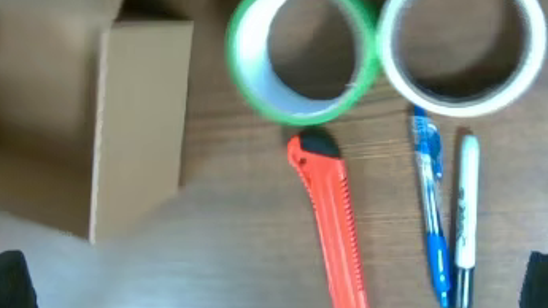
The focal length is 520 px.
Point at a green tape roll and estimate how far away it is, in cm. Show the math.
Pixel: (281, 105)
Opposite edges: (228, 53), (375, 45)
Size in pixels = √((375 − 228)² + (53 − 45)²) = 147 px
Physical size ≈ 9.0 cm
Depth = focal length × physical size ÷ size in pixels = 520 × 9.0 ÷ 147 = 31.8 cm
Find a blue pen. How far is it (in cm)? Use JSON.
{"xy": [426, 140], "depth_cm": 33.1}
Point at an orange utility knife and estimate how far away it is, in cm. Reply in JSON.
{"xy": [313, 153], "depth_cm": 35.0}
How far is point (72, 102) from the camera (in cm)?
43.1
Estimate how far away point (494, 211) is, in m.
0.33
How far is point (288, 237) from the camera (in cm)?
38.3
